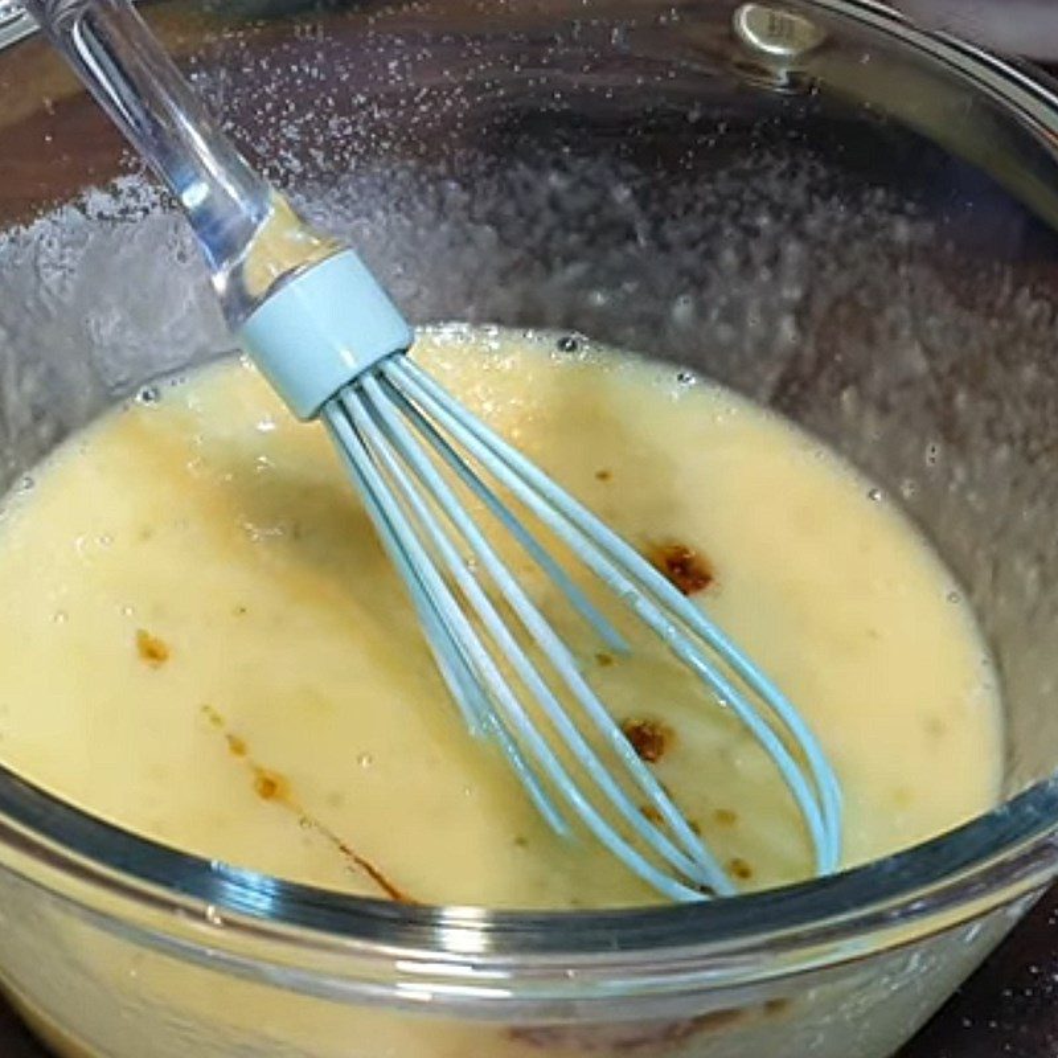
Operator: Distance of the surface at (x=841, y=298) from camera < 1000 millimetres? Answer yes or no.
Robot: yes
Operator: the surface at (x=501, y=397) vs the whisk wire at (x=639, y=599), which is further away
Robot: the surface at (x=501, y=397)
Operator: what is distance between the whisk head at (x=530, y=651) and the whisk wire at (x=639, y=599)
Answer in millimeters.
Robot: roughly 28 millimetres
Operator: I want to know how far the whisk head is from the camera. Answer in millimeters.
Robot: roughly 531 millimetres
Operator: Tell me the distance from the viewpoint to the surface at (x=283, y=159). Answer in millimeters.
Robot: roughly 594 millimetres
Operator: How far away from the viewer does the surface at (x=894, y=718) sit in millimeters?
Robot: roughly 536 millimetres
